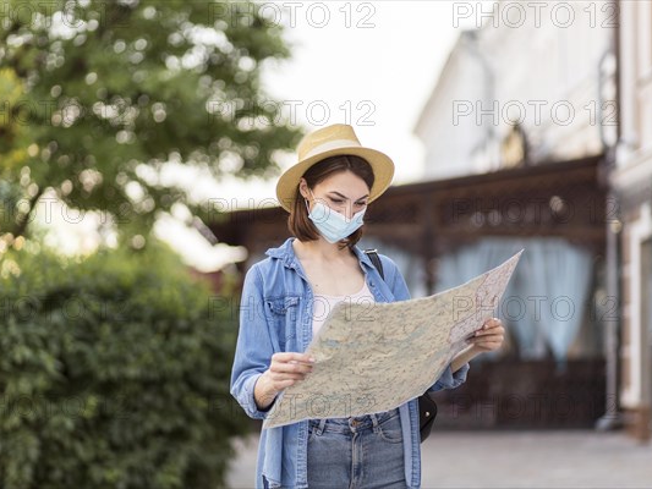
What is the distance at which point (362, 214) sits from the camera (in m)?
3.52

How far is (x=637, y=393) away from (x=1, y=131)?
304 inches

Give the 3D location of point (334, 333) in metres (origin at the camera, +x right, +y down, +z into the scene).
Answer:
(0.02, 0.22, 3.06)

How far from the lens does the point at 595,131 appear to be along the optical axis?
56.0ft

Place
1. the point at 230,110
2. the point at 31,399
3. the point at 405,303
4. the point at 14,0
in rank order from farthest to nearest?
the point at 230,110 → the point at 14,0 → the point at 31,399 → the point at 405,303

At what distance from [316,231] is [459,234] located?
12824mm

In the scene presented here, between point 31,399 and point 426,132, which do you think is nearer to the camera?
point 31,399

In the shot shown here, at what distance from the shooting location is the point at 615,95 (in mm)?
14963

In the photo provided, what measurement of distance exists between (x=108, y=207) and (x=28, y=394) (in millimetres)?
6714

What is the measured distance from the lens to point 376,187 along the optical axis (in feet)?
12.4

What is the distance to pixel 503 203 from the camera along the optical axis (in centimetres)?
1634

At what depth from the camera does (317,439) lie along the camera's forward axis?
3.35 metres

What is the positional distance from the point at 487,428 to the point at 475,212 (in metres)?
2.91

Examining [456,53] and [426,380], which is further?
[456,53]

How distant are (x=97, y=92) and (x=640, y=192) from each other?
20.1ft

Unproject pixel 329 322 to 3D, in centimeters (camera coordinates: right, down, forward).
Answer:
(1, 19, 301)

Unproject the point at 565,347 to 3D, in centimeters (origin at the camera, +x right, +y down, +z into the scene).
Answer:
(325, 140, 1643)

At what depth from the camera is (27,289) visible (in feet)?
27.8

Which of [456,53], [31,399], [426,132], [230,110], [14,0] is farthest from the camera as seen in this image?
[426,132]

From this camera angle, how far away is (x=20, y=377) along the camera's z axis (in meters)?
8.11

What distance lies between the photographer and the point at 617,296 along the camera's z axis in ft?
48.5

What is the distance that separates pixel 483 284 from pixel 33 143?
34.9ft
